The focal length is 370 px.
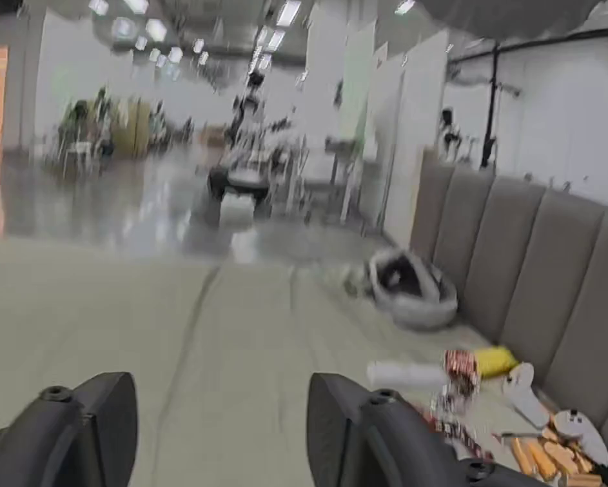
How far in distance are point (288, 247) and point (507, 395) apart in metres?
2.476

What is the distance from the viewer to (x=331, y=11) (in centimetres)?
545.5

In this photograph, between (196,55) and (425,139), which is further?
(196,55)

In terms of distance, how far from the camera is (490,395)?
586 millimetres

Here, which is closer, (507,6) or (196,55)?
(507,6)

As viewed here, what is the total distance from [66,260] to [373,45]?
3657 mm

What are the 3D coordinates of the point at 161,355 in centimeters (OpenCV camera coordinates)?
(-23.0, 19.0, 56.0)

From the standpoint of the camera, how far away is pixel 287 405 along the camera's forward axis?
1.680ft

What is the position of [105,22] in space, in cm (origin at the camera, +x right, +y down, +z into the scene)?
(-378.7, -449.6, 572.6)

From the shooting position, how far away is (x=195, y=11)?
6662 mm

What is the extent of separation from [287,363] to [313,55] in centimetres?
601.3

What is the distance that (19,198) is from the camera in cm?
326.9

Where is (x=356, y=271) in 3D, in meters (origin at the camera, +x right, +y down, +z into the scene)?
(0.154, 0.080, 1.072)

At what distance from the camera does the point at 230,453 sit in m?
0.401

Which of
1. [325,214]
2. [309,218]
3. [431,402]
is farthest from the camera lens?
[325,214]

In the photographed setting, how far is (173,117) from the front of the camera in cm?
650.8

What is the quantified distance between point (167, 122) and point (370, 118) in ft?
14.503

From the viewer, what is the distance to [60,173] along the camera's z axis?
4804 mm

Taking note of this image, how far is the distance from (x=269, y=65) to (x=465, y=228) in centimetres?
699.5

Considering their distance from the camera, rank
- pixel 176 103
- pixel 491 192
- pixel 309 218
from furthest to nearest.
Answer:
pixel 176 103 → pixel 309 218 → pixel 491 192

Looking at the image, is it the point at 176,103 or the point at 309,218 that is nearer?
the point at 309,218

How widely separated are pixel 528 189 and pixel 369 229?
314.6 centimetres

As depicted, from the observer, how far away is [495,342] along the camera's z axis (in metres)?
0.732
